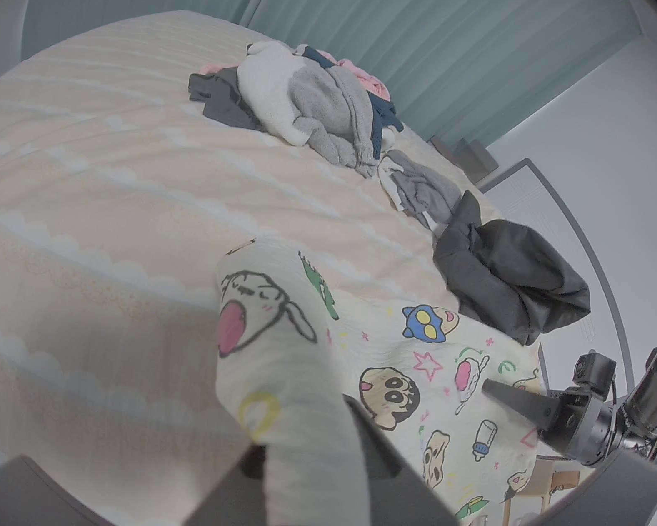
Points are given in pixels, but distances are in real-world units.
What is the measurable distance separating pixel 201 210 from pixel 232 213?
0.026 meters

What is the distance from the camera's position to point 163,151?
164mm

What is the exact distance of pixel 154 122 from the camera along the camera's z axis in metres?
0.173

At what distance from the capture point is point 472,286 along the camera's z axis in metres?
0.322

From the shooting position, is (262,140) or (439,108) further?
(439,108)

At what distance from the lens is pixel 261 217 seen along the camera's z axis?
0.194 meters

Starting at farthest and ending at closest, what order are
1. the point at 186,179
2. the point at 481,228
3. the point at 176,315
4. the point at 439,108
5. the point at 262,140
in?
the point at 439,108
the point at 481,228
the point at 262,140
the point at 186,179
the point at 176,315

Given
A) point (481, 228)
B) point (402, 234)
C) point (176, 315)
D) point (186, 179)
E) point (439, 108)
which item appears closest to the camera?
point (176, 315)

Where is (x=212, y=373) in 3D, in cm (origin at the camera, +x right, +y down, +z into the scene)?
(-7.3, 6.8, 11.4)

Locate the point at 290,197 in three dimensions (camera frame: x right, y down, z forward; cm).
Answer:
(-4.1, -7.2, 23.0)

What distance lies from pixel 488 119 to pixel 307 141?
169.3 centimetres

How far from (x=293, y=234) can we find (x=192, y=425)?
174mm

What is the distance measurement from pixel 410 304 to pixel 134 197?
0.962 ft

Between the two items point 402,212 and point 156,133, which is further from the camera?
point 402,212

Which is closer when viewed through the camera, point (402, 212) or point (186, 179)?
point (186, 179)

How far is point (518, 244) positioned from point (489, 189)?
1.350 metres

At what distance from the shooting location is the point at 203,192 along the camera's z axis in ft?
0.561

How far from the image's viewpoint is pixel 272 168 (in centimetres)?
23.7

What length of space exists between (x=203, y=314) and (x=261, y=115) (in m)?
0.254

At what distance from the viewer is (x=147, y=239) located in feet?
0.415

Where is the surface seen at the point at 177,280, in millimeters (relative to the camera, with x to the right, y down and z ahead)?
(-103, 10, 128)

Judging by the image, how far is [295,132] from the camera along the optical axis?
267 mm

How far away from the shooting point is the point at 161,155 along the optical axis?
162 millimetres
